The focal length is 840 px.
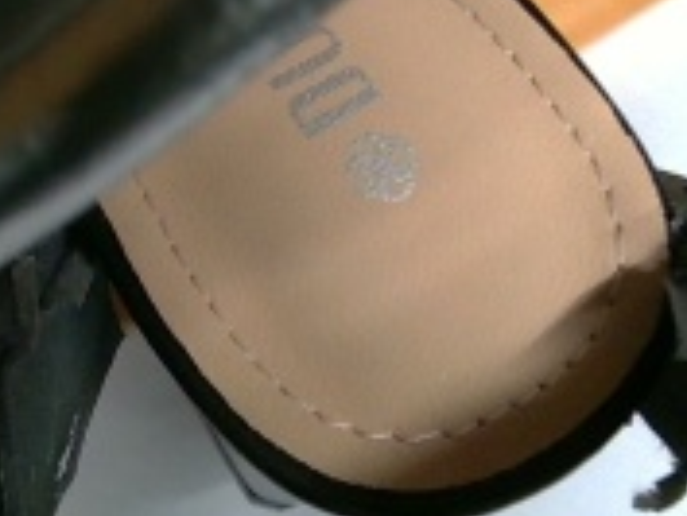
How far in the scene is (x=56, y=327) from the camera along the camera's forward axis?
0.08 m

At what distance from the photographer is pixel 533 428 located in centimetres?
7.8

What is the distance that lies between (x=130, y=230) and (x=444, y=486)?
0.04 meters

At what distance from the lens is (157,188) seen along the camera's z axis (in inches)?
2.70

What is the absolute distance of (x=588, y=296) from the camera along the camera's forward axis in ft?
0.24

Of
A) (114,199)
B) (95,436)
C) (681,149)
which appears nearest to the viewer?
(114,199)

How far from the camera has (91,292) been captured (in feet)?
0.29

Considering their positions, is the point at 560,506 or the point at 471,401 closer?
the point at 471,401

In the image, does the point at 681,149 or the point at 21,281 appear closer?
the point at 21,281

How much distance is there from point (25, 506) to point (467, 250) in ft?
0.15

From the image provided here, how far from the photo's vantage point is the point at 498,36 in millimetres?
88

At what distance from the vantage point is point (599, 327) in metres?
0.07

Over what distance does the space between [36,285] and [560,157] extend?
2.07 inches

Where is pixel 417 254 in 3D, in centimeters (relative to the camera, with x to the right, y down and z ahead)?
(0.7, -0.1, 8.2)

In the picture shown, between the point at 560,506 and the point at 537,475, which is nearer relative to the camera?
the point at 537,475

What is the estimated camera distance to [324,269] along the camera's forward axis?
0.08m

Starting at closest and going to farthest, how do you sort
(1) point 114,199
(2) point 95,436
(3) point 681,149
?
(1) point 114,199
(2) point 95,436
(3) point 681,149

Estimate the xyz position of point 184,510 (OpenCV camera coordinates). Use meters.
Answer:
(-0.025, 0.039, 0.133)

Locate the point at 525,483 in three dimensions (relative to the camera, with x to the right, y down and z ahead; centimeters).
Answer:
(1.6, 1.9, 7.7)

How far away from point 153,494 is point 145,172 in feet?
0.26

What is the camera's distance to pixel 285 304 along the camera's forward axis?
80mm
